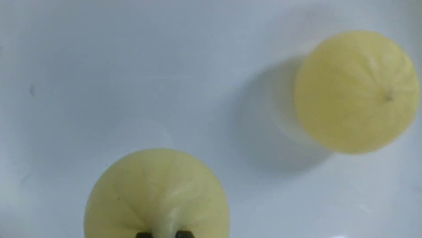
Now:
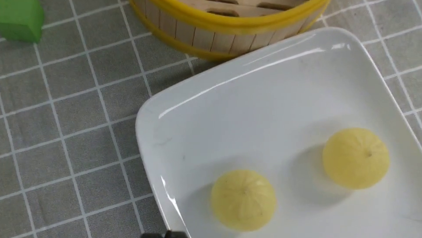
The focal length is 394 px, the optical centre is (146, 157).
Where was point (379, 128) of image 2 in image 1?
[401, 27]
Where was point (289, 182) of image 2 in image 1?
[232, 132]
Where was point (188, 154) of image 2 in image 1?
[41, 85]
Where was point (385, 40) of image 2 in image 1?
out of view
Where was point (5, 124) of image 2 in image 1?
out of view
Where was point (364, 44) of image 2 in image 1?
out of view
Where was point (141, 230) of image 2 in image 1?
out of view
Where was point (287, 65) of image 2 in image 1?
out of view
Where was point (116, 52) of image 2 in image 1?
out of view
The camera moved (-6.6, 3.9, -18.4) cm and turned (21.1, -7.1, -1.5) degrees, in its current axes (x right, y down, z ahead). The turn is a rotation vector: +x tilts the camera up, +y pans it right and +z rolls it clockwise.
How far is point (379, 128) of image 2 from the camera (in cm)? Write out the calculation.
Match in image 1: (401, 27)
Lens distortion: small
Corrected for the turn = (401, 27) rotated by (-21.1, 7.1, 1.5) degrees = (463, 179)
Disparity in x = 463 − 379 = 84 px
Pixels from centre = 463 − 146 = 317 px
Depth = (focal length × move right − pixels from centre × move ahead) / disparity = (394 × (-6.6) − 317 × (-18.4)) / 84 = (-2600.4 − (-5832.8)) / 84 = 3232.4 / 84 = 38.5 cm
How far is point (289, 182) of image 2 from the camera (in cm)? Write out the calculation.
Match in image 1: (232, 132)
Lens distortion: small
Corrected for the turn = (232, 132) rotated by (-21.1, 7.1, 1.5) degrees = (290, 286)
Disparity in y = 286 − 182 = 104 px
Pixels from centre = 286 − 157 = 129 px
Depth = (focal length × move down − pixels from centre × move ahead) / disparity = (394 × 3.9 − 129 × (-18.4)) / 104 = (1536.6 − (-2373.6)) / 104 = 3910.2 / 104 = 37.6 cm
